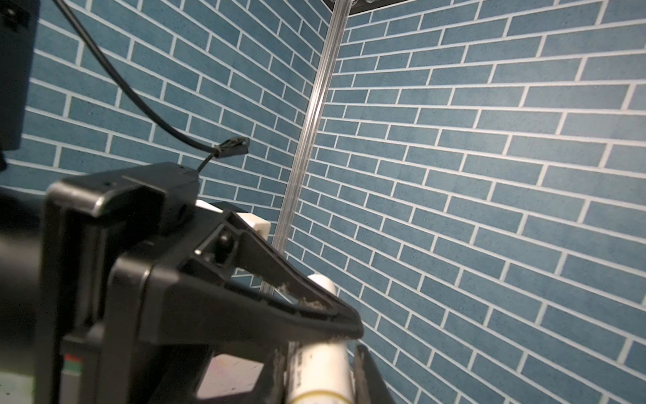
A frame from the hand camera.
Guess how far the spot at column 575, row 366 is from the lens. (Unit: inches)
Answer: ~15.4 in
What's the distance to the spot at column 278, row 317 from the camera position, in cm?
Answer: ~8.6 cm
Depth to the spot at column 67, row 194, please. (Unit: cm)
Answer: ~6.4 cm
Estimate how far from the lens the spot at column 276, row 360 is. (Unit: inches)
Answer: ~3.3 in
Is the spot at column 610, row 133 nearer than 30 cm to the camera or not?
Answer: nope
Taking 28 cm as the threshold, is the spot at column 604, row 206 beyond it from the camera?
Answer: yep
